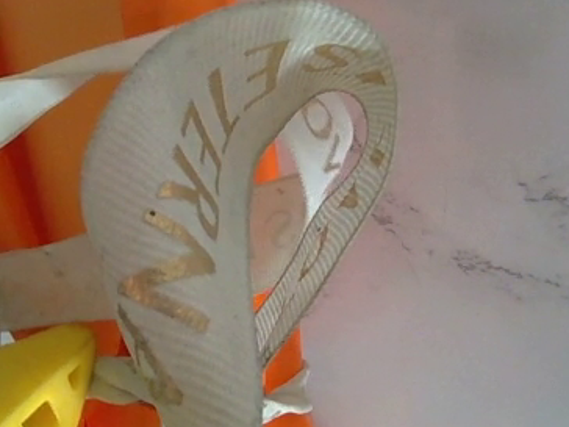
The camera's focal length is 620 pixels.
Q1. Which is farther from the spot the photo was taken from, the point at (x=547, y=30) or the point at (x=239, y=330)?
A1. The farther one is the point at (x=547, y=30).

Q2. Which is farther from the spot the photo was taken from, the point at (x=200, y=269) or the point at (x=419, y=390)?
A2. The farther one is the point at (x=419, y=390).

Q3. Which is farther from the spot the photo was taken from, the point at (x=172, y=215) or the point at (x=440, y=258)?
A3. The farther one is the point at (x=440, y=258).

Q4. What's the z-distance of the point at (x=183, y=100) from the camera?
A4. Looks like 3.0 inches.

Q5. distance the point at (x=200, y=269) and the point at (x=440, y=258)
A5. Roughly 5.6 inches.

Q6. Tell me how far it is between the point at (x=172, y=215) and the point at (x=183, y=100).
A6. About 0.6 inches apart.

